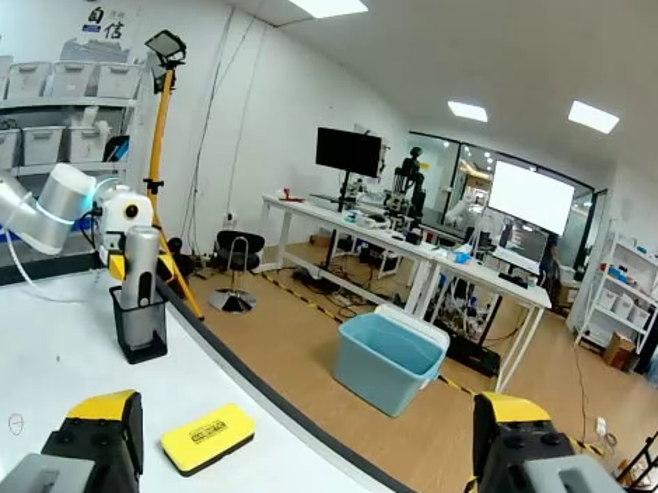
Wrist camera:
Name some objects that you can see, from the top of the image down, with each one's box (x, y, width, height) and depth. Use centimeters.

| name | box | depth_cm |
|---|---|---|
| white storage box | [98, 63, 42, 36] | 124.3 |
| white storage box | [69, 126, 39, 36] | 131.2 |
| black monitor | [315, 127, 66, 49] | 230.6 |
| white projection screen | [489, 161, 85, 73] | 145.1 |
| white desk | [417, 251, 135, 140] | 128.4 |
| black mesh pen holder | [109, 286, 59, 78] | 37.3 |
| blue plastic storage bin | [333, 314, 112, 103] | 133.8 |
| yellow whiteboard eraser | [161, 403, 94, 73] | 25.2 |

